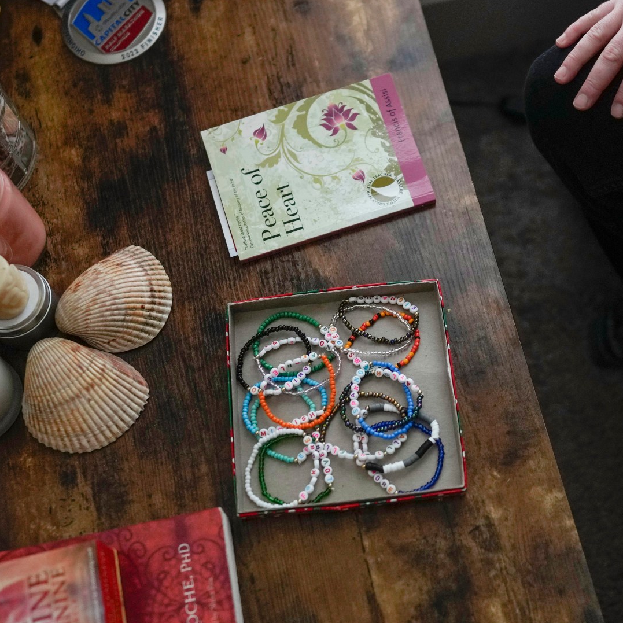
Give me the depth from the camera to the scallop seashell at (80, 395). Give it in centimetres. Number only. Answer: 70.0
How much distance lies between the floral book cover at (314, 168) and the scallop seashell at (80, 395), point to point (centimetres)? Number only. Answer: 24.9
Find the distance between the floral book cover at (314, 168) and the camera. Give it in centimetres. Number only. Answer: 79.6
